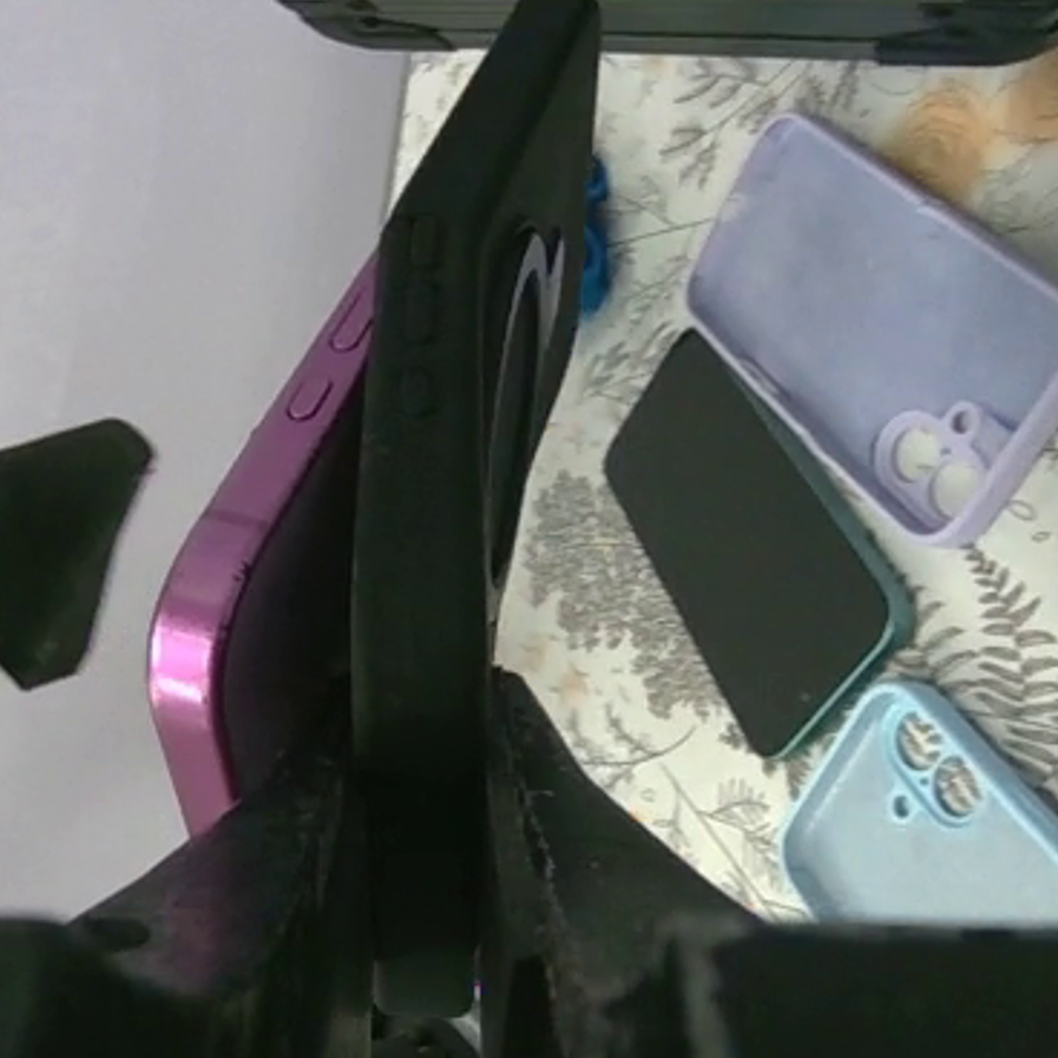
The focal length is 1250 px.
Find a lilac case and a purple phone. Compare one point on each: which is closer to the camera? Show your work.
Lilac case: at (918, 349), depth ≈ 34.8 cm
Purple phone: at (248, 619), depth ≈ 11.6 cm
Depths: 11.6 < 34.8
Closer to the camera: purple phone
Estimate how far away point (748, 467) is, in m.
0.400
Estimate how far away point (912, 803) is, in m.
0.339
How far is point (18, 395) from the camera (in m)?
0.717
